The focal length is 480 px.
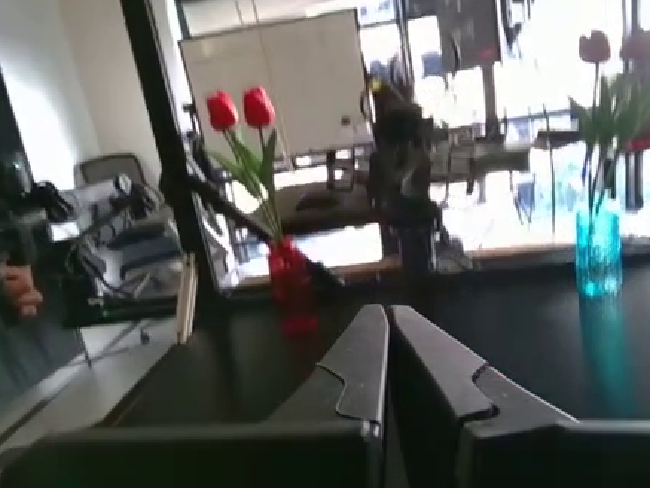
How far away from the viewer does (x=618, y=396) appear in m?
0.425

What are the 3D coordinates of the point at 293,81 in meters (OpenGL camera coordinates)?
(-0.205, 1.093, -3.249)

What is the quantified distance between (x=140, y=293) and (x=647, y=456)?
3.147ft

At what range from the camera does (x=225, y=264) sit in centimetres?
87.2

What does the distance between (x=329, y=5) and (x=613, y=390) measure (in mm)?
3456

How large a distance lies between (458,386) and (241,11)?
3.819m

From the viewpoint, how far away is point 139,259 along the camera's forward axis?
2.993 m

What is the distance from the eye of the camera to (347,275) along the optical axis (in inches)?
32.23

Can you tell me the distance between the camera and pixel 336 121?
3285mm

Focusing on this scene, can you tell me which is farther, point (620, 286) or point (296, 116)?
point (296, 116)

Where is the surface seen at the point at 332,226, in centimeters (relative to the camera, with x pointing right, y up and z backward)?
(2.0, 4.2, -118.8)

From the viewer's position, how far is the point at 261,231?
0.780 metres

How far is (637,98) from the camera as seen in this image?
54.0 centimetres

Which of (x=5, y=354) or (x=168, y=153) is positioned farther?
(x=5, y=354)

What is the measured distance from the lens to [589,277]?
626 mm

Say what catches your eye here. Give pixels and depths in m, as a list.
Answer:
- red vase (292, 273): 0.680 m

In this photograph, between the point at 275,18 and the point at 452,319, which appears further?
the point at 275,18

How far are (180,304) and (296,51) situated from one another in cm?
281.2
